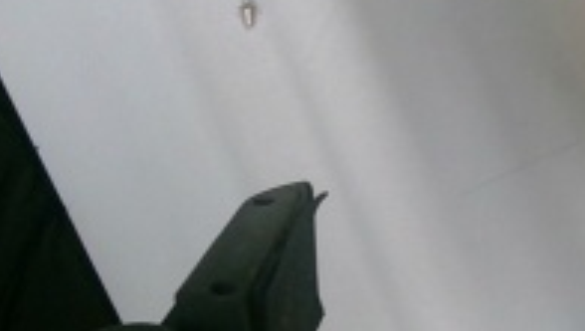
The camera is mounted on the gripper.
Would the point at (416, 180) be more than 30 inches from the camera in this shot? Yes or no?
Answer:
No
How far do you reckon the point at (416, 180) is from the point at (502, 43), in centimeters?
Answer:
The distance separating the point at (416, 180) and the point at (502, 43) is roughly 9.5 centimeters.
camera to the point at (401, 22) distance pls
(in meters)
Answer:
In this image, the depth of the point at (401, 22) is roughly 0.379 meters.
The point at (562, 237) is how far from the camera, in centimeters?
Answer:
The camera is separated from the point at (562, 237) by 36.5 centimeters.
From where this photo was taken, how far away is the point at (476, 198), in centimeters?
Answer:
From the lens, the point at (476, 198) is about 37.2 centimeters away.
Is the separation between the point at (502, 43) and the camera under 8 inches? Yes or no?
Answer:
No
